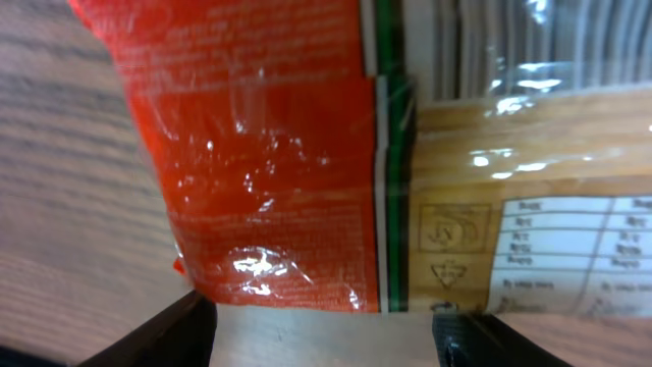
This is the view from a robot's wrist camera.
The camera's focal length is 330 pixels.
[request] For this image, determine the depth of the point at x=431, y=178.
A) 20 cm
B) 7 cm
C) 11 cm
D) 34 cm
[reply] B
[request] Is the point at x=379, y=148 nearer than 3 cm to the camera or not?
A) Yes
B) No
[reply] B
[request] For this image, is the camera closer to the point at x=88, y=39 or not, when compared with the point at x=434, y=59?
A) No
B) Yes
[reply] A
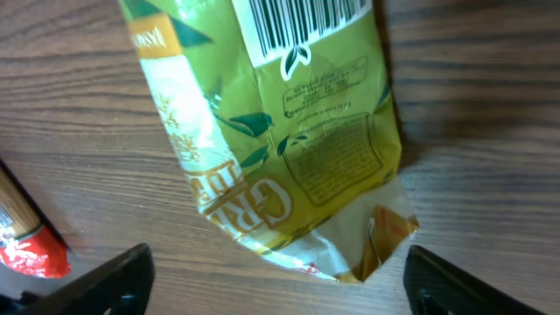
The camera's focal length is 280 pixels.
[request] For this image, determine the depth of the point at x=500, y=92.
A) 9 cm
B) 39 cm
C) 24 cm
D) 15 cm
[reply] A
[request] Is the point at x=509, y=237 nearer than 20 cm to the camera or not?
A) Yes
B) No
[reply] A
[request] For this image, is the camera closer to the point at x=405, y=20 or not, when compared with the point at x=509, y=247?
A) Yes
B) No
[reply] A
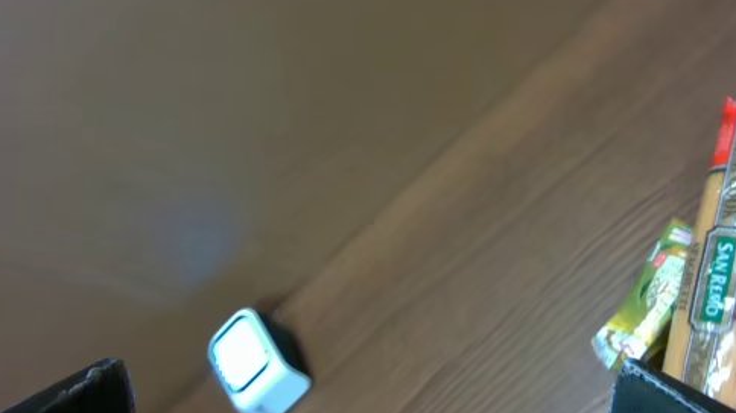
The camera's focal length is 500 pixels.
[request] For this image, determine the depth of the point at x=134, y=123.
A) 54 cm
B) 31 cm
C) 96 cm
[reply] A
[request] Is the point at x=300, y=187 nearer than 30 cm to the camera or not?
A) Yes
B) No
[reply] B
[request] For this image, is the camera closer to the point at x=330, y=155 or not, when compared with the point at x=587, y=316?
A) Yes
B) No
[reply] B
